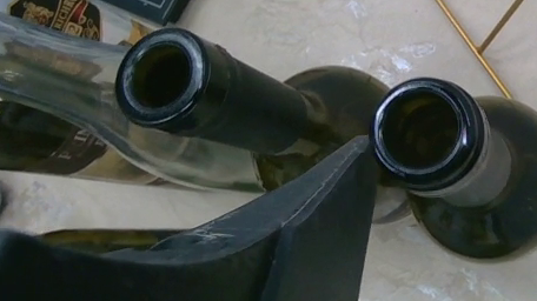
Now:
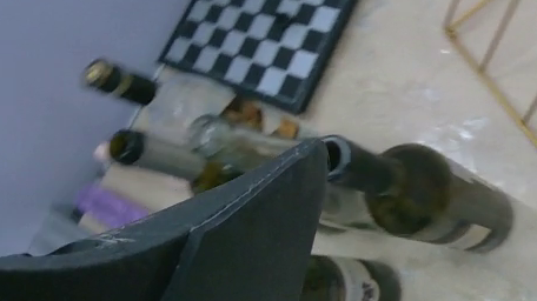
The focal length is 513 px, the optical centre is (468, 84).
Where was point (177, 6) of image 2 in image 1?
out of view
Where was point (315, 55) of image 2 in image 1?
out of view
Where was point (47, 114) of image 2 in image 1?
out of view
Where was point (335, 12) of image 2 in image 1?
out of view
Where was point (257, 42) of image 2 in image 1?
out of view
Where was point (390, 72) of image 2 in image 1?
out of view
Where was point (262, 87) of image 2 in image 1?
out of view
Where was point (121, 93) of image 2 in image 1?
out of view
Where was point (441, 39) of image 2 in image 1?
out of view
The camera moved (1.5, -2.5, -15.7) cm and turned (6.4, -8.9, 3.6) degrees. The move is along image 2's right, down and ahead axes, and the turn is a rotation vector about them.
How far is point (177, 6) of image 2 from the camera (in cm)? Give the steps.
Same point in image 1: out of view, so can't triangulate
Depth ≈ 86.5 cm
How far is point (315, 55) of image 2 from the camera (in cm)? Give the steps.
Same point in image 1: out of view, so can't triangulate
Depth ≈ 70.3 cm
